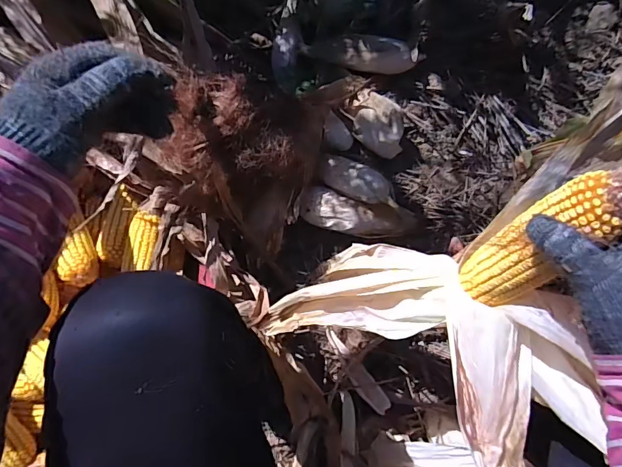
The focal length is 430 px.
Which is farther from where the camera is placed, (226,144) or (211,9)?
(211,9)

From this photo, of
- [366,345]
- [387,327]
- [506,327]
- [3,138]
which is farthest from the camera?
[366,345]

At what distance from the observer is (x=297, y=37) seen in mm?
745

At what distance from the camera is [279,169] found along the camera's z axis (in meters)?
0.65

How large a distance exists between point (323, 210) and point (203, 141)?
0.748 ft

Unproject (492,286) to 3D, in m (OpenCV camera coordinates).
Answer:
(0.179, 0.052, 0.409)

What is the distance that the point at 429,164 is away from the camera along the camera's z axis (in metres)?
0.77

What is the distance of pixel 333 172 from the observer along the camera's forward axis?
70.6 cm

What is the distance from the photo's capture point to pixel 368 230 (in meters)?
0.74

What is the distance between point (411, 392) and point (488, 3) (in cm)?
74.4

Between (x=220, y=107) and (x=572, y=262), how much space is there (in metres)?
0.48

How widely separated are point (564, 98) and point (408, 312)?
0.60m

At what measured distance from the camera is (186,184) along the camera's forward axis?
0.59 meters

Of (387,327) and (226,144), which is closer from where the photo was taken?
(387,327)

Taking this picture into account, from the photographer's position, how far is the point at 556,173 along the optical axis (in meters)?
0.38

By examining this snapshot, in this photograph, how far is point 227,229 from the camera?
2.322 feet

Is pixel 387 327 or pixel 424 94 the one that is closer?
pixel 387 327

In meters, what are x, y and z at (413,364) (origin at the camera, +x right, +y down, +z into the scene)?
(0.178, 0.228, 0.730)

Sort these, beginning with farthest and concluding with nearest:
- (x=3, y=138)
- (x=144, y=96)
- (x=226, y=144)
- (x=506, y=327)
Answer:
(x=226, y=144), (x=506, y=327), (x=144, y=96), (x=3, y=138)

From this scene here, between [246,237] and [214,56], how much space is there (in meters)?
0.31

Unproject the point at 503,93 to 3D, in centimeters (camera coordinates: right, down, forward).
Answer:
(36.9, -26.8, 79.5)

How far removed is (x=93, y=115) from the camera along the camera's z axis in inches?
12.70

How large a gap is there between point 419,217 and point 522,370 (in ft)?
1.20
